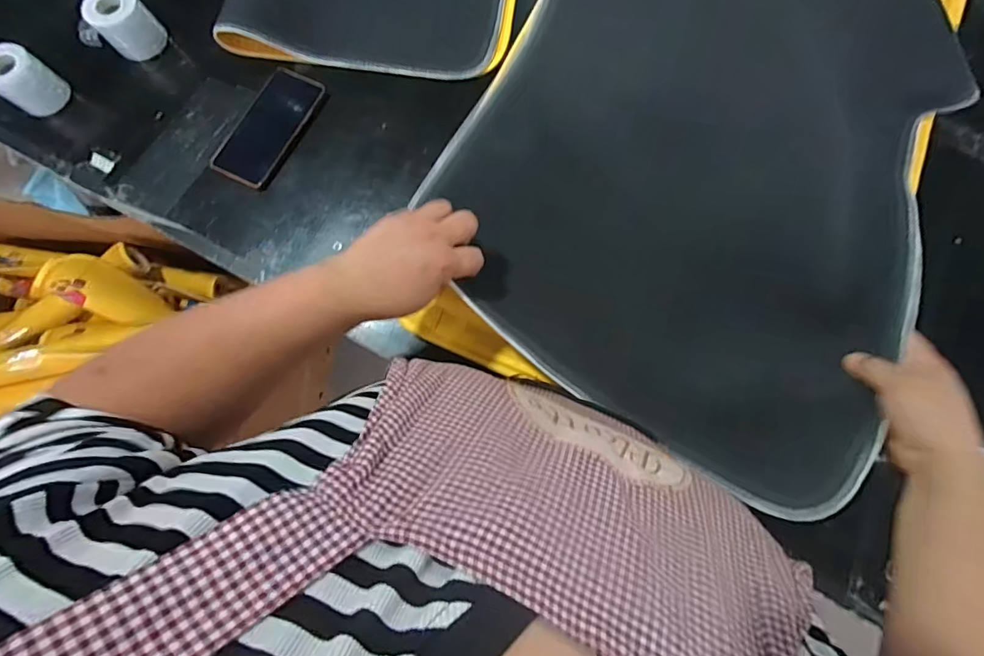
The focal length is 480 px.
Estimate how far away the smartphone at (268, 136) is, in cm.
63.1
